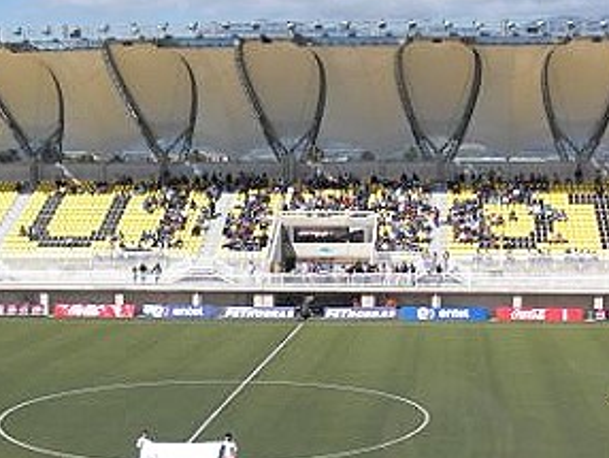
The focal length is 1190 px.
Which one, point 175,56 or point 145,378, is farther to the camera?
point 175,56

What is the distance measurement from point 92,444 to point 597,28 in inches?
1518

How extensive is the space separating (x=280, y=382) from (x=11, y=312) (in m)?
23.1

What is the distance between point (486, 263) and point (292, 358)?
19.4 metres

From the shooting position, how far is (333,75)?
64386 mm

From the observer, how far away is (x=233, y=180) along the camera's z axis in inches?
2676

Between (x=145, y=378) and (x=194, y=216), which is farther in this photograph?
(x=194, y=216)

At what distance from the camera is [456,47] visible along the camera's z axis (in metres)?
61.0

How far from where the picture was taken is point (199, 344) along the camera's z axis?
43507 mm

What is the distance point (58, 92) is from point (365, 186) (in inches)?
708

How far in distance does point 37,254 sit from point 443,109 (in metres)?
23.2

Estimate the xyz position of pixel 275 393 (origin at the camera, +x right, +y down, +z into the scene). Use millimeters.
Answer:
(-807, 4604, 33132)

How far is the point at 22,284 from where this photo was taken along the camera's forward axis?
54623 millimetres

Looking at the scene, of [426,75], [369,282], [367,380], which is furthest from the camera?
[426,75]

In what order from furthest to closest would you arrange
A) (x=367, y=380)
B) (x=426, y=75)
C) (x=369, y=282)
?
(x=426, y=75)
(x=369, y=282)
(x=367, y=380)

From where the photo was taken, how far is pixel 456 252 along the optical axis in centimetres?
5846

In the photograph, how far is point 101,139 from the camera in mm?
69386

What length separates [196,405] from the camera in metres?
31.2

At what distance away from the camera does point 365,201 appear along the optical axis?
64023 mm

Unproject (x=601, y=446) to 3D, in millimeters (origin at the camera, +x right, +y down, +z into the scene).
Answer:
(6573, 4804, 26127)

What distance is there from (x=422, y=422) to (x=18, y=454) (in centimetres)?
973

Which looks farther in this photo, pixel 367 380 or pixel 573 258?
pixel 573 258

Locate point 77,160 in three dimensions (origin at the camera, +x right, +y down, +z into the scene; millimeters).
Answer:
(-13382, -4003, 70284)
